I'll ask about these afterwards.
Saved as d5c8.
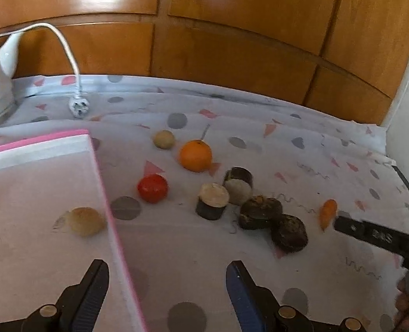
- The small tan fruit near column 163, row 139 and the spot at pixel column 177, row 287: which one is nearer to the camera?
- It looks like the spot at pixel column 177, row 287 is nearer.
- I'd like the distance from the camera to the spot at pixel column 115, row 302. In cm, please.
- I'd estimate 14.1 cm.
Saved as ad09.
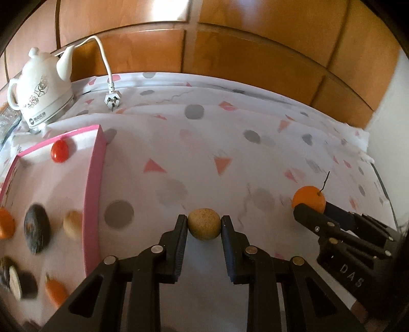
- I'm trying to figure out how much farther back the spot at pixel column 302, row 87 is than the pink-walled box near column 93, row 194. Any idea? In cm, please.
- 20.1 cm more distance.
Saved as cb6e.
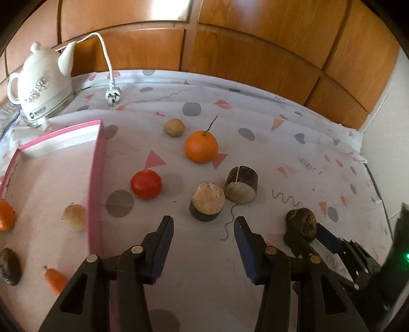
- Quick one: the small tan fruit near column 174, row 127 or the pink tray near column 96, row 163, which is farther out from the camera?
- The small tan fruit, it's more distant.
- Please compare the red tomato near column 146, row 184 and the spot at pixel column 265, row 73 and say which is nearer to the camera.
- The red tomato near column 146, row 184 is the nearer one.
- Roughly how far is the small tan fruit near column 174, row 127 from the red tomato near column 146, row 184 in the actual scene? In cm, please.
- About 9.6 cm.
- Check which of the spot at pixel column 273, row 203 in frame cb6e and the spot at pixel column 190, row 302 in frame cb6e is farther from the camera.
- The spot at pixel column 273, row 203 in frame cb6e is deeper.
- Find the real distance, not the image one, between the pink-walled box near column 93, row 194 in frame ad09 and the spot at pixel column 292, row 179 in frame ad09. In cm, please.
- Around 24.1 cm.
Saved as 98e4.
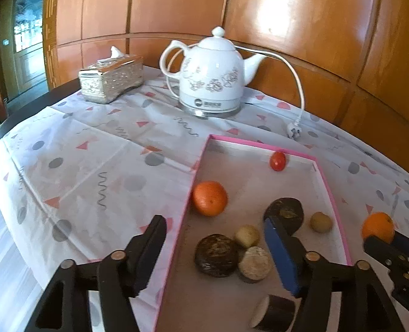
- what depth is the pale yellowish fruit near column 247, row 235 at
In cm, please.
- It's 17.0 cm away.
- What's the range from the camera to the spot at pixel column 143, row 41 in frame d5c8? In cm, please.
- Looks like 41.9 cm.
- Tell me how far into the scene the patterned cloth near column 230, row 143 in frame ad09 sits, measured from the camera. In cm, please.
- I'd say 21.7 cm.
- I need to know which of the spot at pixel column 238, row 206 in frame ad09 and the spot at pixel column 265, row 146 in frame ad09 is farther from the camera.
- That would be the spot at pixel column 265, row 146 in frame ad09.
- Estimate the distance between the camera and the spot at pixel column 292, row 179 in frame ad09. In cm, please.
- The depth is 19.8 cm.
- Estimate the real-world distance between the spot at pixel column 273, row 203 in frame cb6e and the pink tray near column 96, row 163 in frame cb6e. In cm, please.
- The distance is about 20.8 cm.
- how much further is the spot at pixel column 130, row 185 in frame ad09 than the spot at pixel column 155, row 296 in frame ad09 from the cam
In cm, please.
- By about 10.5 cm.
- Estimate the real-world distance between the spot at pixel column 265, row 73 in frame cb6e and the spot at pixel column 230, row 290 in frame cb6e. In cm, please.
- Looks like 44.8 cm.
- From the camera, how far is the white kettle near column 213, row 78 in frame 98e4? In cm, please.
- Estimated at 33.9 cm.
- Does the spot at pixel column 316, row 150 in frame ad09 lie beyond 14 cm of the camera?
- yes
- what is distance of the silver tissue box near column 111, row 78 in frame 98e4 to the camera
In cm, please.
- I'd say 39.8 cm.
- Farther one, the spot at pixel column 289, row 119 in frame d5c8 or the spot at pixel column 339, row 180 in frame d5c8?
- It would be the spot at pixel column 289, row 119 in frame d5c8.
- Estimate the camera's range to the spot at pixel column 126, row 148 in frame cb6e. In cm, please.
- Roughly 17.9 cm from the viewpoint.
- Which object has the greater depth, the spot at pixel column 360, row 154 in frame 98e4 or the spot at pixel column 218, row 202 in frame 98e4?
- The farther one is the spot at pixel column 360, row 154 in frame 98e4.
